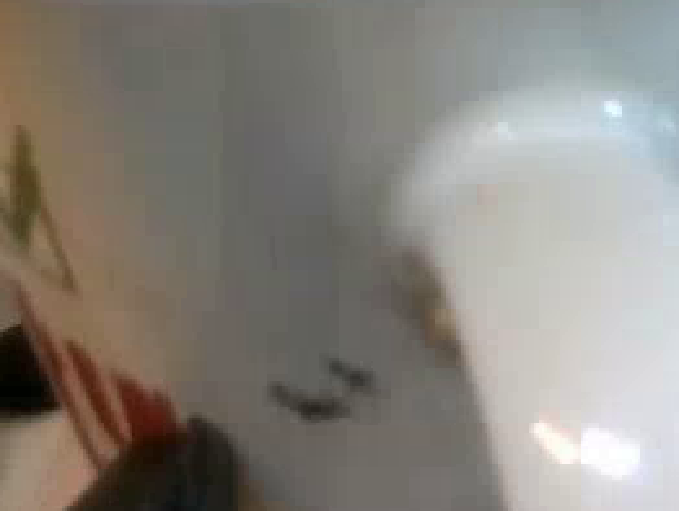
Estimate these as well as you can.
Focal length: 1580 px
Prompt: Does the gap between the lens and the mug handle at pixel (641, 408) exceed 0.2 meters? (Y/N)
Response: N

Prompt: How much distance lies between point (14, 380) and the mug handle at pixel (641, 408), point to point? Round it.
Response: 0.13 meters

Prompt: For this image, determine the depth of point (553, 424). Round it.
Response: 0.09 meters

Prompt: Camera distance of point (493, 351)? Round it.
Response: 0.10 meters

